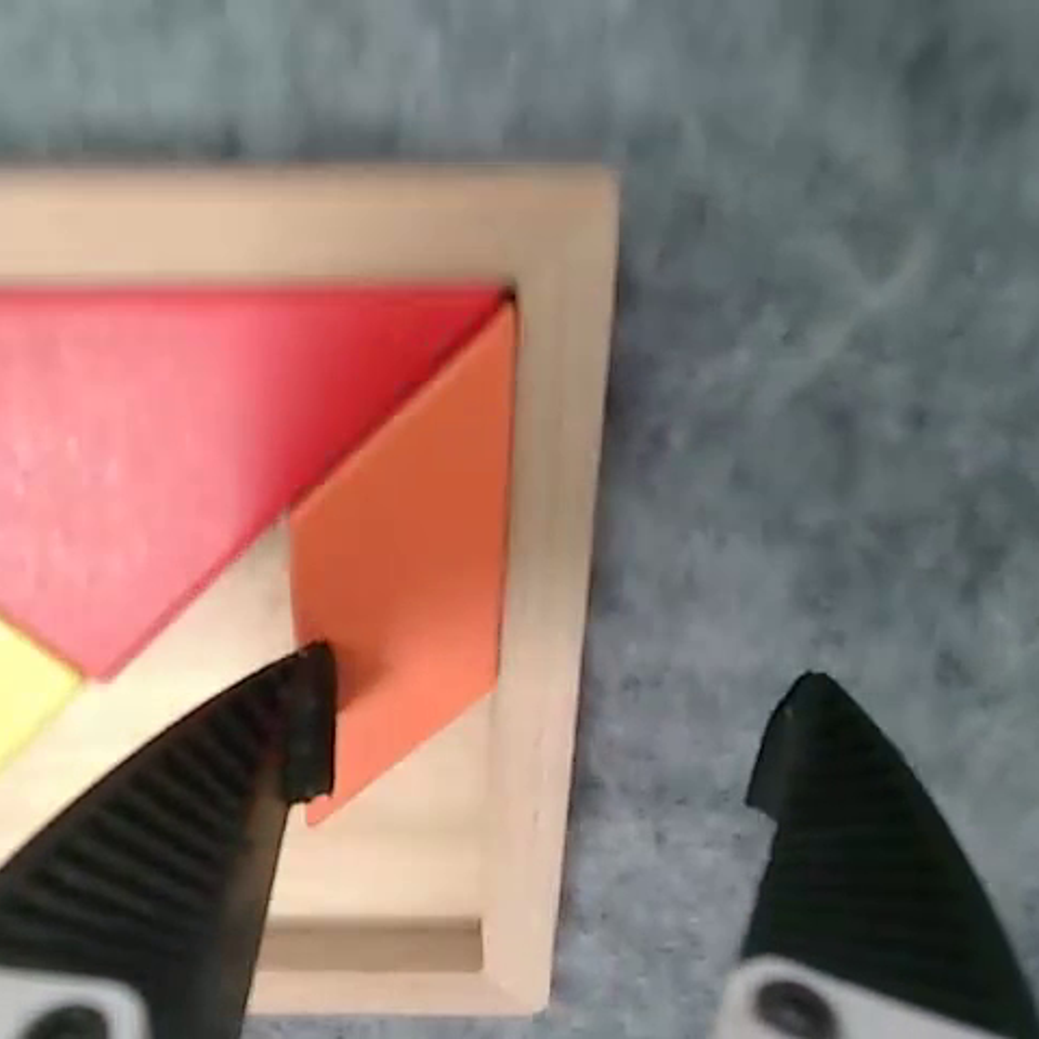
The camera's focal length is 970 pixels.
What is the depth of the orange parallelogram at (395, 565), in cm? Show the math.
Physical span ≈ 2.6 cm
Edges: (291, 561), (505, 571)
Apparent span = sqrt((505 - 291)^2 + (571 - 561)^2) = 214 px
Distance = focal length * physical span / apparent span = 970 * 2.6 / 214 = 11.8 cm
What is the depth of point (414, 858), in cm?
14.4
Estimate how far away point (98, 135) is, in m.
0.101
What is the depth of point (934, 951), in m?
0.080
